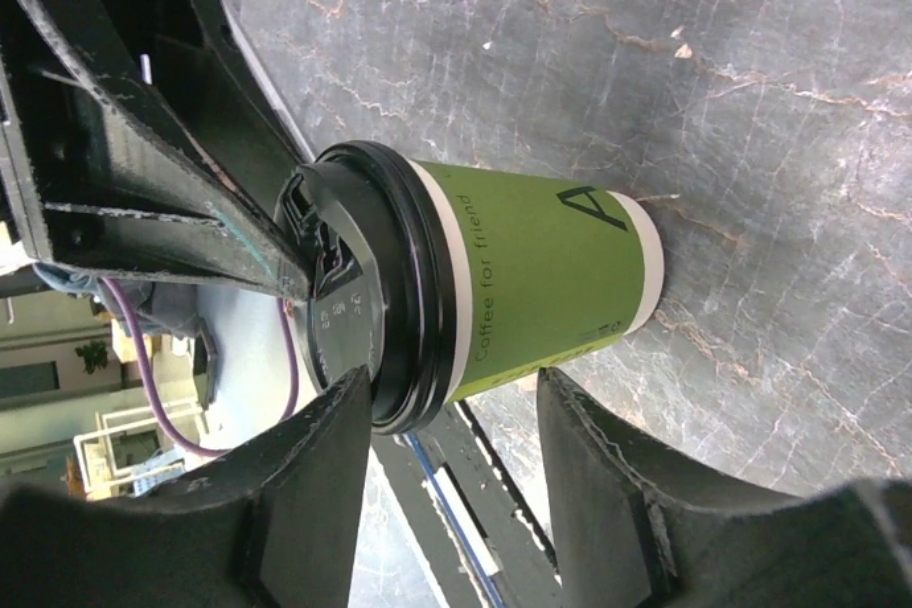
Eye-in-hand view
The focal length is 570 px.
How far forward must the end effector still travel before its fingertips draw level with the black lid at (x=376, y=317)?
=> roughly 0.7 centimetres
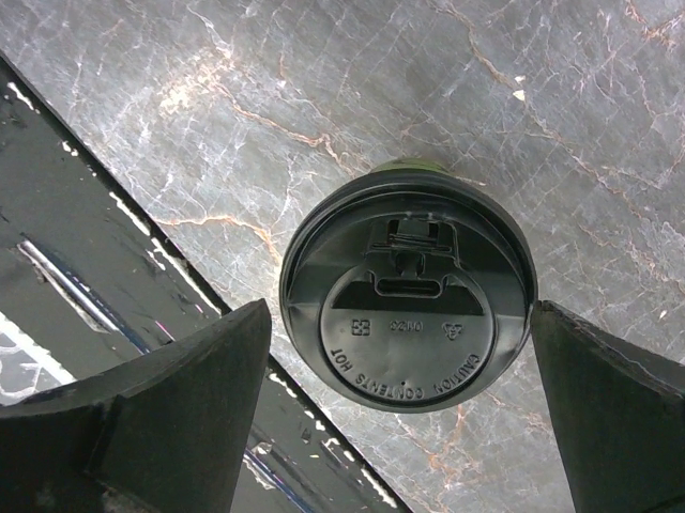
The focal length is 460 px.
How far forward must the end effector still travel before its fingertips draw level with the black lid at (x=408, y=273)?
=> roughly 0.8 centimetres
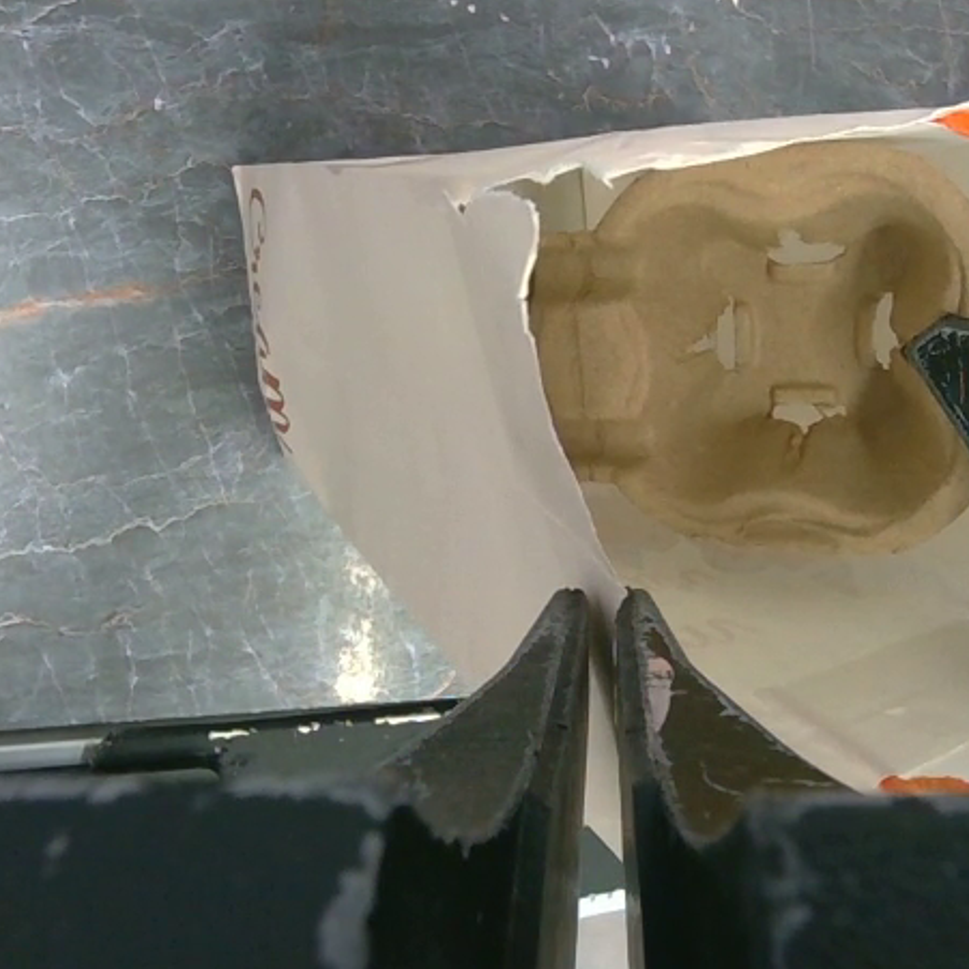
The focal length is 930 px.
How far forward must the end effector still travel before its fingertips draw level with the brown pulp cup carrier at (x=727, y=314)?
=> roughly 10.5 centimetres
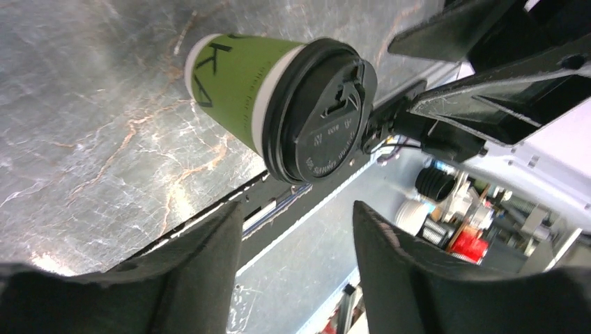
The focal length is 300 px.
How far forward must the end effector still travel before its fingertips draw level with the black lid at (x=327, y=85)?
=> roughly 4.8 centimetres
